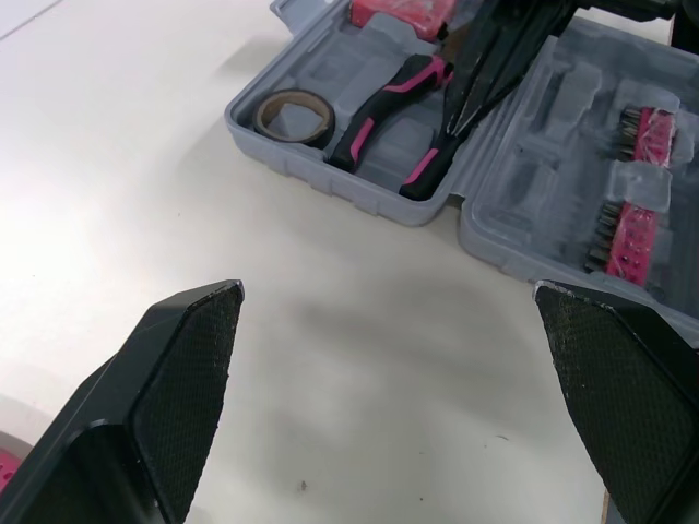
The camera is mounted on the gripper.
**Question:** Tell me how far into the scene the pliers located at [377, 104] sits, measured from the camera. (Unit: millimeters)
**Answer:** ~229 mm.

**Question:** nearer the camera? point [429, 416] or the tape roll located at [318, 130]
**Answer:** Point [429, 416].

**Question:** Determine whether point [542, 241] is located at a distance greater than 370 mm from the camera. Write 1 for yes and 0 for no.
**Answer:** 0

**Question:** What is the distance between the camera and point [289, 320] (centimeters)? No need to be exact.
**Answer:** ~19 cm.

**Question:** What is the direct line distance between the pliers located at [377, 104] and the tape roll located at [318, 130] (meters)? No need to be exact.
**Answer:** ~0.04 m.

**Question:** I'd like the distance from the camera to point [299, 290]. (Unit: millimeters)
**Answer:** ~193 mm.

